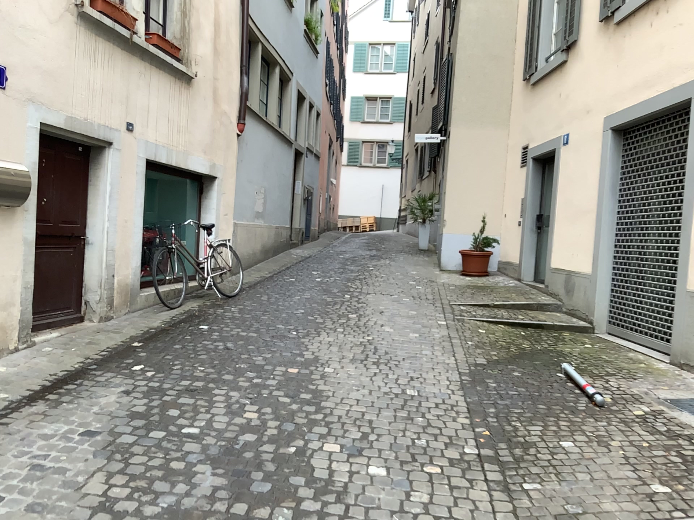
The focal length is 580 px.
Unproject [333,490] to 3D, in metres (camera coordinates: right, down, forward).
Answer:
(-0.04, 1.11, 2.80)

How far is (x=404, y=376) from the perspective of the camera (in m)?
4.55

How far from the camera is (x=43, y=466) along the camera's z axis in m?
2.83

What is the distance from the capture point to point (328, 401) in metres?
3.95

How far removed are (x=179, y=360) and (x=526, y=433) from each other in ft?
8.61

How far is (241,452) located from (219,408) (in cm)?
61

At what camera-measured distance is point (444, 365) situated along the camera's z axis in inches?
192

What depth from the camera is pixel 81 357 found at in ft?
14.7

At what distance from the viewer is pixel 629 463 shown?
3.15m

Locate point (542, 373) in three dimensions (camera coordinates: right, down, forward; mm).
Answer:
(1643, 929, 4750)

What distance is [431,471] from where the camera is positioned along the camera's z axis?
10.0 feet

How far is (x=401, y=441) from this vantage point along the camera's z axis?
11.1 feet

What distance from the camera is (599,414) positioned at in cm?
385

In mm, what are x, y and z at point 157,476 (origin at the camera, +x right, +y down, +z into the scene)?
(-890, 1046, 2805)
